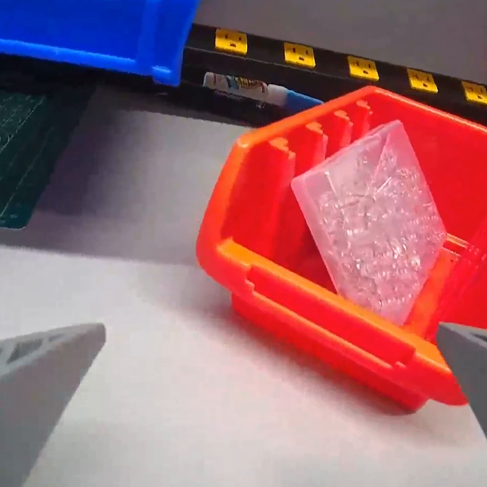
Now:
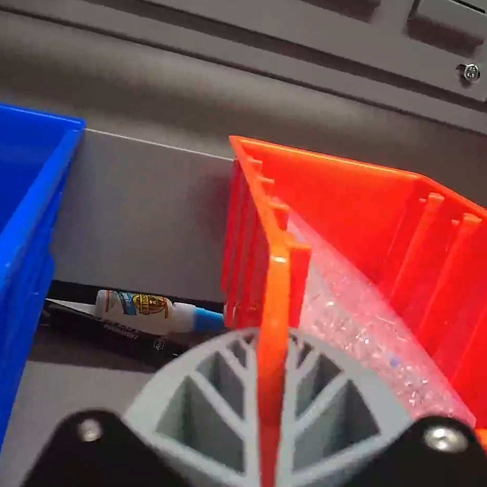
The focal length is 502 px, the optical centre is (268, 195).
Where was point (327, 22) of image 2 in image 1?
out of view
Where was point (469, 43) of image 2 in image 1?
out of view
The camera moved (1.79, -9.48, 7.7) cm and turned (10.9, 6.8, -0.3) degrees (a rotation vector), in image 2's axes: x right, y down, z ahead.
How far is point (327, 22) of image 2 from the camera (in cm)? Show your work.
Match in image 1: out of view, so can't triangulate
Depth ≈ 27.6 cm
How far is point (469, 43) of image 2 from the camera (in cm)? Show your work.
Match in image 1: out of view, so can't triangulate
Depth ≈ 30.0 cm
